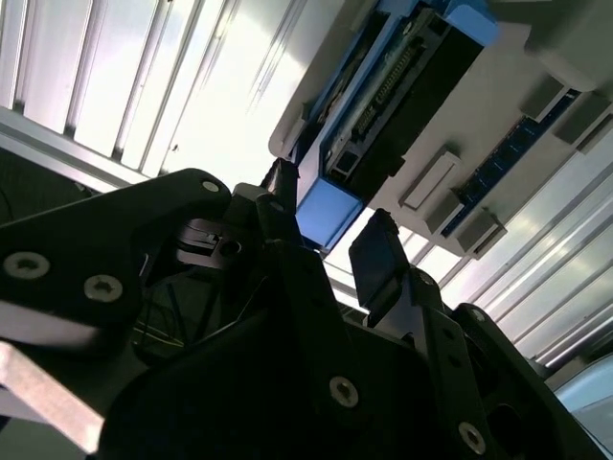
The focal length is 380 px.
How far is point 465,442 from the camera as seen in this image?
67 mm

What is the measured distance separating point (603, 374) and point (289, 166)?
1.348 ft

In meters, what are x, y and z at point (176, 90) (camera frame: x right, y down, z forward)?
(-0.097, -0.103, 0.286)

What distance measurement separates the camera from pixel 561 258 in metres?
0.354

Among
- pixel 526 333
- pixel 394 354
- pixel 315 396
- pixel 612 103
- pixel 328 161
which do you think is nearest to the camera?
pixel 315 396

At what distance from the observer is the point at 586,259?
0.353 metres

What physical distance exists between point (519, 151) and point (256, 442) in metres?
0.278

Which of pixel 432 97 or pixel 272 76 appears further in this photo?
pixel 272 76

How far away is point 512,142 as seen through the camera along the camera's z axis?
0.909ft

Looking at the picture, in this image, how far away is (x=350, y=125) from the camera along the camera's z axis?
0.146 m

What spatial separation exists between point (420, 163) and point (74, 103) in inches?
10.84

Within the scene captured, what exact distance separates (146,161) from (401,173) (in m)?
0.211

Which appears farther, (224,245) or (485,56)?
(485,56)

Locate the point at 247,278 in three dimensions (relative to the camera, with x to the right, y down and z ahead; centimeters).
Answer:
(-1.6, 1.4, 10.7)

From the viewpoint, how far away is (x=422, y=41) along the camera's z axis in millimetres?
125

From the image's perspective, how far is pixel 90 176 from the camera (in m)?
0.321

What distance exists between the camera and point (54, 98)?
0.955 feet

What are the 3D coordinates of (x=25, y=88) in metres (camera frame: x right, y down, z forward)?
(-0.215, -0.107, 0.289)

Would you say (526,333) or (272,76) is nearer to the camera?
(272,76)

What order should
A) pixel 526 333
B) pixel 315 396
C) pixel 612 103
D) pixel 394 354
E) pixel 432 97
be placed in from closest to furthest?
pixel 315 396 → pixel 394 354 → pixel 432 97 → pixel 612 103 → pixel 526 333

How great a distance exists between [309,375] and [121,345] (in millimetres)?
34

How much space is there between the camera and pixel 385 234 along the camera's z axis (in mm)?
142

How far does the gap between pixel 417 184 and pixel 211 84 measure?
17.6cm
